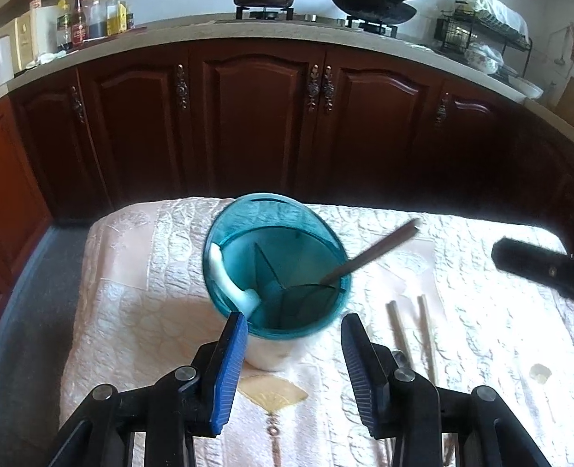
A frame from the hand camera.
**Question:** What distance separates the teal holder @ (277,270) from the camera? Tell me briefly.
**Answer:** Roughly 27.5 centimeters from the viewpoint.

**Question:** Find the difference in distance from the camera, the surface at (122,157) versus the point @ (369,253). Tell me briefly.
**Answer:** Looks like 69.6 centimeters.

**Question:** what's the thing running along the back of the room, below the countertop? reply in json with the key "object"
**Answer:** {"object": "dark wooden cabinets"}

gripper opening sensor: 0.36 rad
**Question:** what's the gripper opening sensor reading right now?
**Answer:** the gripper opening sensor reads 0.36 rad.

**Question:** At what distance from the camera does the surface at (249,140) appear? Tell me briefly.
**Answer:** Around 90.5 centimeters.

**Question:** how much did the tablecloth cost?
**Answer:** can't tell from the photo

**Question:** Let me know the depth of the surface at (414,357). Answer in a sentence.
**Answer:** It's about 29.0 centimeters away.

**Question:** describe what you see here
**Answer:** a robot gripper is in front of a teal and white container with utensils in it, on a table with a white patterned cover, in a kitchen with dark wooden cabinets.

